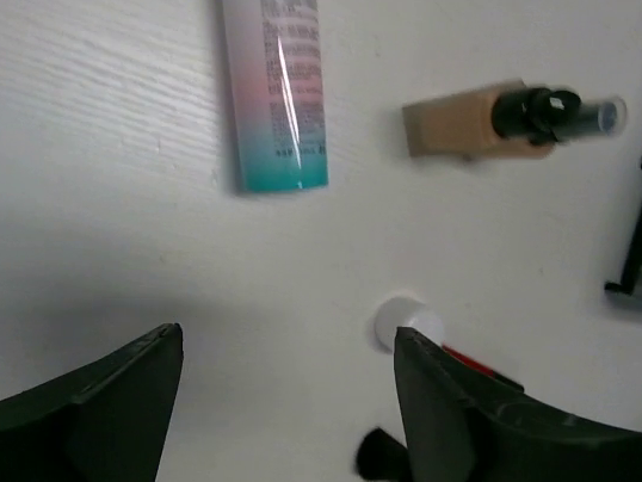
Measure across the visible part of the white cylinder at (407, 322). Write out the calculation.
Actual size ≈ 4.1 cm
Edges: (375, 327), (439, 318)
Size in pixels = sqrt((439 - 375)^2 + (327 - 318)^2) = 65 px
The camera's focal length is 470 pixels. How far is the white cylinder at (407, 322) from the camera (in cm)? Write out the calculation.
Distance from the camera = focal length * actual size / size in pixels = 470 * 4.1 / 65 = 29.6 cm
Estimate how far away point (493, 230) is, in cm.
32.9
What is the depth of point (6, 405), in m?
0.084
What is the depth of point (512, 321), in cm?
35.5
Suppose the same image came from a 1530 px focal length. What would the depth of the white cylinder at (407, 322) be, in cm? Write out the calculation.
Distance from the camera = focal length * actual size / size in pixels = 1530 * 4.1 / 65 = 96.5 cm
